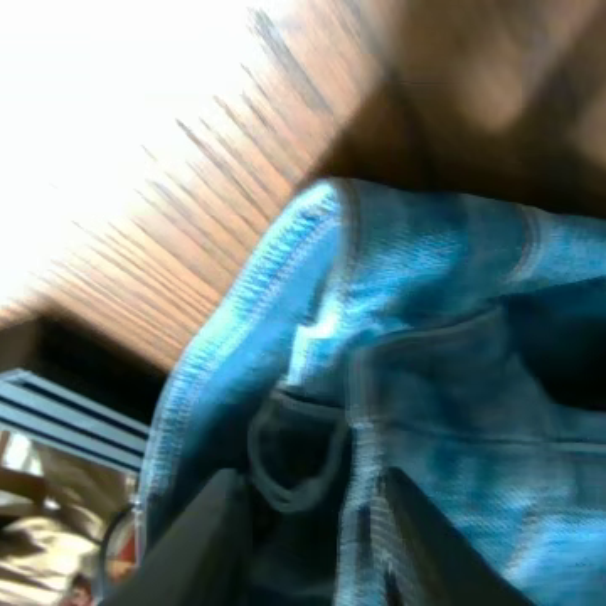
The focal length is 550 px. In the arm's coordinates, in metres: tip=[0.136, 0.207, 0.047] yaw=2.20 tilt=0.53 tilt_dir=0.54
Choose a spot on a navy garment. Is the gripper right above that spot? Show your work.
Navy garment: pixel (581, 364)
Spot straight below the gripper: (313, 354)
Offset right in the image ≈ 0.070 m
Offset up in the image ≈ -0.028 m
Image right, in the arm's axes = (cos(yaw), sin(yaw)) = (cos(2.20), sin(2.20)) = (-0.589, 0.808)
Image up, in the arm's axes = (-sin(yaw), cos(yaw)) = (-0.808, -0.589)
Move = offset right × image right + offset up × image up = 0.070 × (-0.589, 0.808) + (-0.028) × (-0.808, -0.589) = (-0.019, 0.073) m
Goal = tip + move = (0.136, 0.207) + (-0.019, 0.073) = (0.117, 0.280) m
Length of the move = √((-0.019)² + 0.073²) = 0.075 m
Lined up (within 0.02 m)? 0.075 ≥ 0.02, so no
